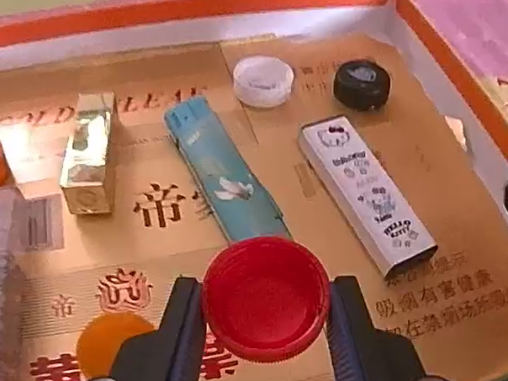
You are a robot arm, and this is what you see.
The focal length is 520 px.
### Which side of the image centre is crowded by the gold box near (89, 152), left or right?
left

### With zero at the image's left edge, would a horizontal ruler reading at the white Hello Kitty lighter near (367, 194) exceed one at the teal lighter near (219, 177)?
yes

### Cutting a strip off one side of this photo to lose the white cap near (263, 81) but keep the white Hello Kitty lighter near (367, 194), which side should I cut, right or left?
left

